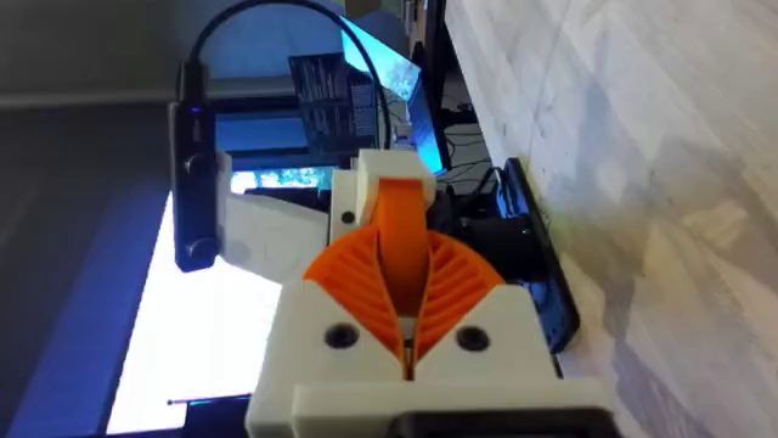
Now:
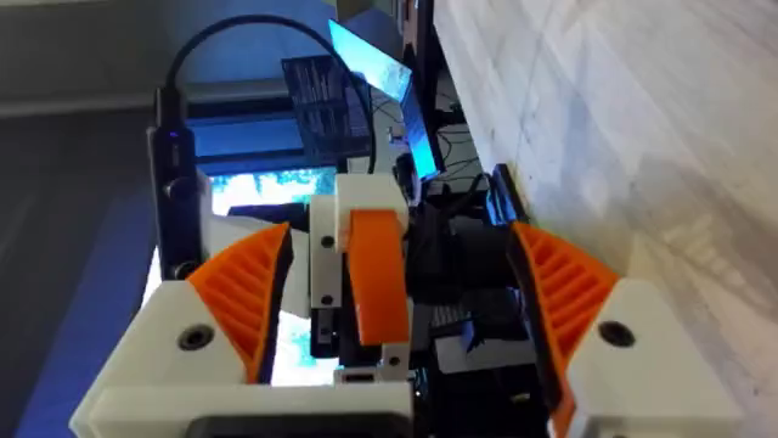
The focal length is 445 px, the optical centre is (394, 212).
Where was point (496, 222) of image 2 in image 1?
[506, 215]
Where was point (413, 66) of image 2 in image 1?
[423, 64]
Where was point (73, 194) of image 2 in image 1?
[75, 186]
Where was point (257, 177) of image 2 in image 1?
[257, 175]
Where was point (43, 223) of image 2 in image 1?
[44, 214]
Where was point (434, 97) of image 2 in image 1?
[440, 98]
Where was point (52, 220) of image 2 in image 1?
[54, 212]
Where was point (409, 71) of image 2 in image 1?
[418, 69]
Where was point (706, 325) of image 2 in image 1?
[727, 308]
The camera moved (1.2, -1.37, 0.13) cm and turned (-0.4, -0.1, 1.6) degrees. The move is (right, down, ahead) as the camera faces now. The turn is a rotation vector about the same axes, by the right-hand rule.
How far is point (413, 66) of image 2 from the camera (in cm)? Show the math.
Match in image 1: (423, 64)
Lens distortion: small
With the camera's turn undone = (423, 64) rotated by (0.4, 0.1, -1.6) degrees = (420, 60)
Parallax in x = 420 - 413 = 7 px, too small to triangulate
Depth by eye ≈ 97.5 cm
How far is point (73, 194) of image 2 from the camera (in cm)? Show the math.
Match in image 1: (75, 186)
Lens distortion: small
With the camera's turn undone = (75, 186) rotated by (0.4, 0.1, -1.6) degrees = (75, 192)
Parallax in x = 75 - 73 = 2 px, too small to triangulate
Depth by eye ≈ 268.2 cm
